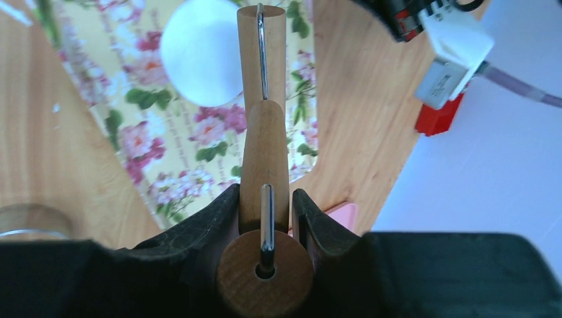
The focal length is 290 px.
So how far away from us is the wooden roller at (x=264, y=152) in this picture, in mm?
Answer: 145 millimetres
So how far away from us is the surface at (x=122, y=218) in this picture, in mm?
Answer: 292 millimetres
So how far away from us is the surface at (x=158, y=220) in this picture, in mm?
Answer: 313 millimetres
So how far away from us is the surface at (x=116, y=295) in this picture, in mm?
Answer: 38 millimetres
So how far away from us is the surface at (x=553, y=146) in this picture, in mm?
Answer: 425 millimetres
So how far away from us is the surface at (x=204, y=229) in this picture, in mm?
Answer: 90 millimetres
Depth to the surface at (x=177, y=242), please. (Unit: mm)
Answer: 78 millimetres
